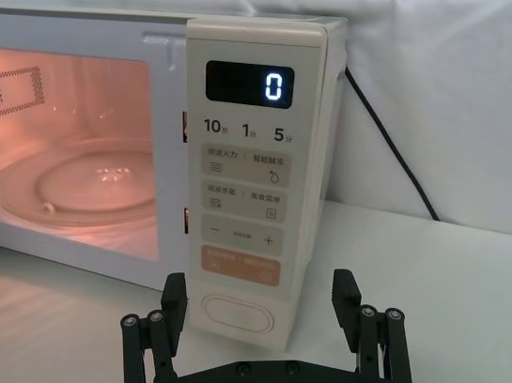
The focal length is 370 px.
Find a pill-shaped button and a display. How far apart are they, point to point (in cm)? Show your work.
Pill-shaped button: at (238, 316), depth ≈ 28.5 cm
Display: at (250, 84), depth ≈ 21.6 cm
Offset in the image plane ≈ 16.6 cm
Depth offset = 28.5 − 21.6 = 6.9 cm
Distance = √(offset in the image plane² + depth offset²) = √(16.6² + 6.9²) = 18.0 cm
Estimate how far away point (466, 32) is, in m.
0.412
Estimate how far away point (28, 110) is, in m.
0.537
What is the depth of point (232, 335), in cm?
29.5
